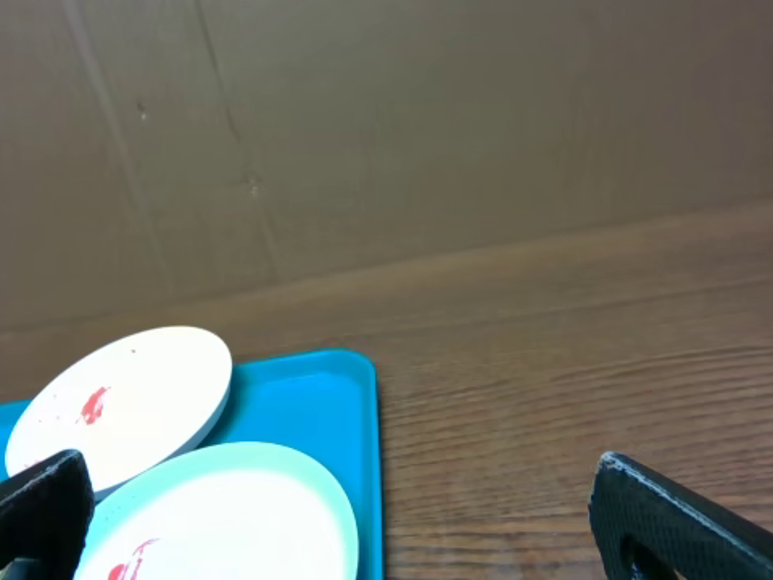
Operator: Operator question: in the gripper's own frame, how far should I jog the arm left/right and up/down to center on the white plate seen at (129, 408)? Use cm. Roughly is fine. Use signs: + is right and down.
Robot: (-18, 21)
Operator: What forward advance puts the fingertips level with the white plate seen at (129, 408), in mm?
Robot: 294
